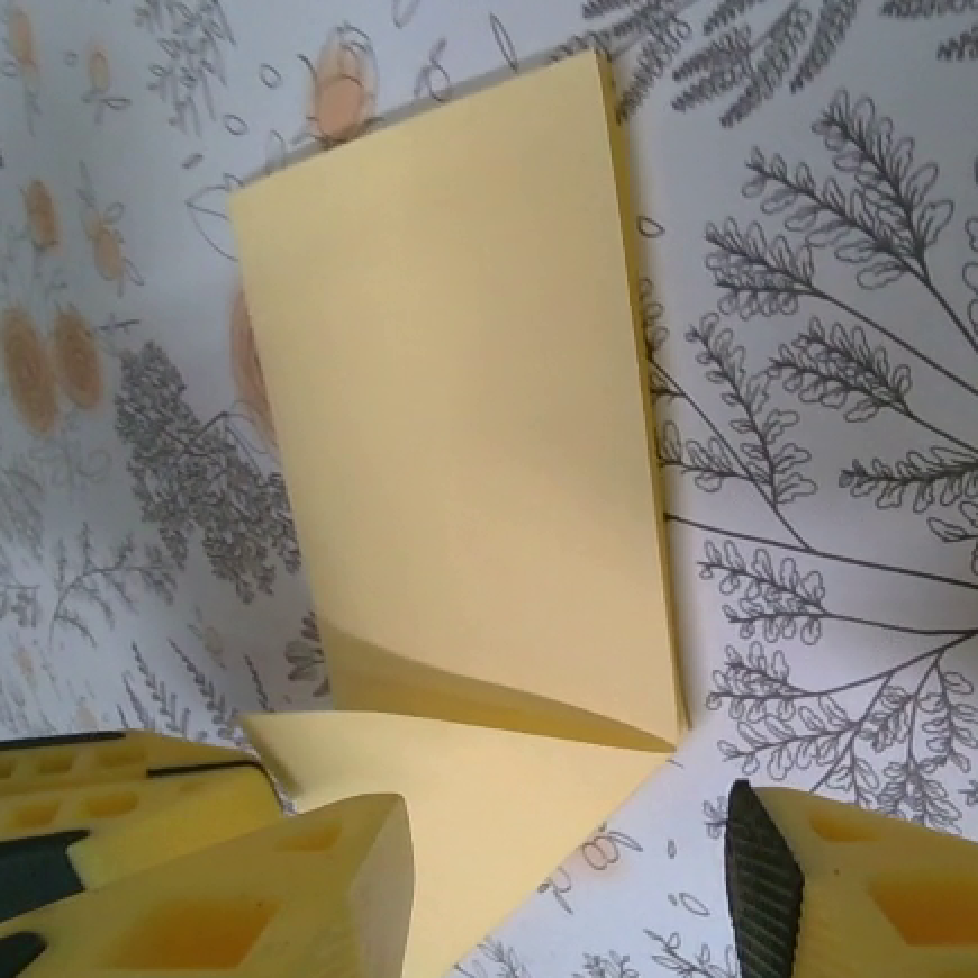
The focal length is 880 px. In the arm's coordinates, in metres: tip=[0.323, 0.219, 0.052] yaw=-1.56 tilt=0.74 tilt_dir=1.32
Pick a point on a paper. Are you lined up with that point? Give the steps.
Paper: pixel (439, 268)
Going straight down, the gripper lands at: (762, 690)
Gap right in the image ~ -0.057 m
Gap up in the image ~ 0.058 m
Image right, in the arm's axes = (cos(yaw), sin(yaw)) = (cos(-1.56), sin(-1.56)) = (0.011, -1.000)
Image up, in the arm's axes = (-sin(yaw), cos(yaw)) = (1.000, 0.011)
Move = gap right * image right + gap up * image up = -0.057 * (0.011, -1.000) + 0.058 * (1.000, 0.011) = (0.057, 0.058) m
Goal = tip + move = (0.323, 0.219) + (0.057, 0.058) = (0.380, 0.277) m
Distance to move = sqrt(0.057**2 + 0.058**2) = 0.081 m
Lined up (within 0.02 m)? 0.081 >= 0.02, so no
